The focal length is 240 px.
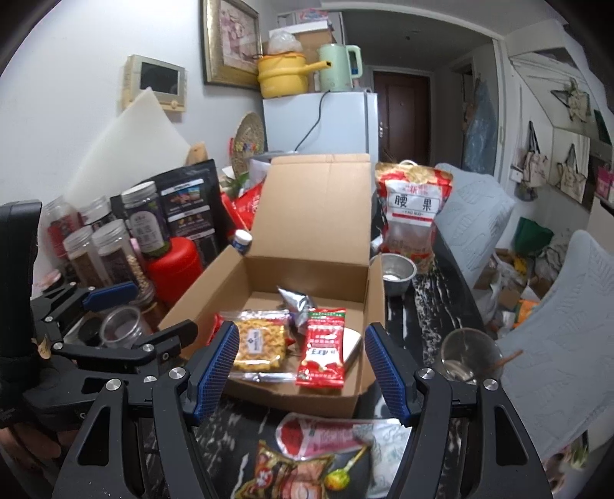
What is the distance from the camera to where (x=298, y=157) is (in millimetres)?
503

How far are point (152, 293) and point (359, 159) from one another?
0.475m

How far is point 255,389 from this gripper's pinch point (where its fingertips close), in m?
0.153

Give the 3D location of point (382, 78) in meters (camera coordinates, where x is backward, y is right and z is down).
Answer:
(-2.668, 1.224, -2.814)

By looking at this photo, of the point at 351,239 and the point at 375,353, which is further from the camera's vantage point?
the point at 351,239

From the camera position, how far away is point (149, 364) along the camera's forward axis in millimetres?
99

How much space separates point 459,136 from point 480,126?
105.8cm

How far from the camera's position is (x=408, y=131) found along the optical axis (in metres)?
3.027

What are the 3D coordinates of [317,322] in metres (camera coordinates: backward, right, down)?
(-0.340, 0.022, 0.088)

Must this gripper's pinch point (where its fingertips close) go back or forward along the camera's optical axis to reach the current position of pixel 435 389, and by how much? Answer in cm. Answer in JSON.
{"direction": "back", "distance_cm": 6.3}

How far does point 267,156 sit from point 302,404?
1.965ft

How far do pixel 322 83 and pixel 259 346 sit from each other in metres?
1.055

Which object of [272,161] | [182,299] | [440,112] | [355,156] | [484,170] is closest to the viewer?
[182,299]

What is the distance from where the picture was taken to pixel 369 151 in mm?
928

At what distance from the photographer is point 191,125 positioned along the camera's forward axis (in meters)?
0.604

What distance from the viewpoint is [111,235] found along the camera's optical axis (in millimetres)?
250

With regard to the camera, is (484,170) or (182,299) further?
(484,170)

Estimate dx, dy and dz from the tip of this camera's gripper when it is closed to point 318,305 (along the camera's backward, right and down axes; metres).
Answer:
(-0.309, 0.029, 0.046)

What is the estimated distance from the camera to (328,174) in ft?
1.533

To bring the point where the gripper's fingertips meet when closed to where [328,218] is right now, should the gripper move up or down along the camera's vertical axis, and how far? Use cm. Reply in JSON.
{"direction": "up", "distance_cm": 11.6}

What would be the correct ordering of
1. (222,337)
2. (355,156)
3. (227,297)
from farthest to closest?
(355,156)
(227,297)
(222,337)

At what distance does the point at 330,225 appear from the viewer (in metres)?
0.427

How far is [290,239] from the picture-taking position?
1.427 feet

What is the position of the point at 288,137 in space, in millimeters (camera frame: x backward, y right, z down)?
(-965, -64, -562)

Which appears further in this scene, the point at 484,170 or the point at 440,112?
the point at 440,112

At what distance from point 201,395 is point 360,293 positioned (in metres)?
0.383

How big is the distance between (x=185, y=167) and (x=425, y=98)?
385.2 cm
